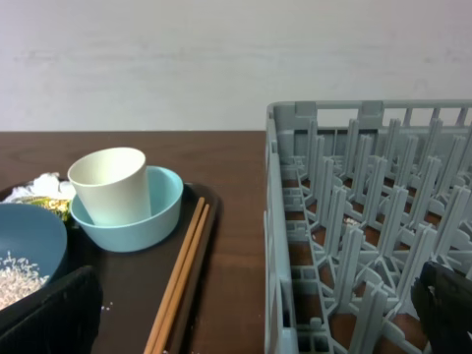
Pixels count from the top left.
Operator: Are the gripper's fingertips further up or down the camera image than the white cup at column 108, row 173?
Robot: In the camera image, the gripper's fingertips appear further down.
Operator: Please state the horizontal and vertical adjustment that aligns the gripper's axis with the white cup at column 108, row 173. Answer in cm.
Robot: Move the gripper 15.9 centimetres to the left and 7.1 centimetres down.
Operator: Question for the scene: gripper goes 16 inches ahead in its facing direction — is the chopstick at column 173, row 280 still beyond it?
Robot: No
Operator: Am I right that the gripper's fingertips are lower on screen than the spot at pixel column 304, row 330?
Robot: No.
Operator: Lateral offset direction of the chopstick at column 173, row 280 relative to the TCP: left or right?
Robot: From what I can see, left.
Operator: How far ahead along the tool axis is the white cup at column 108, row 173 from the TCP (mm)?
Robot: 243 millimetres ahead.
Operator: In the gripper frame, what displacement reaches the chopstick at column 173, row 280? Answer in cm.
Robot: Measured from the fingertips in gripper coordinates, the chopstick at column 173, row 280 lies 7.6 centimetres to the left, 14.4 centimetres down and 15.9 centimetres forward.
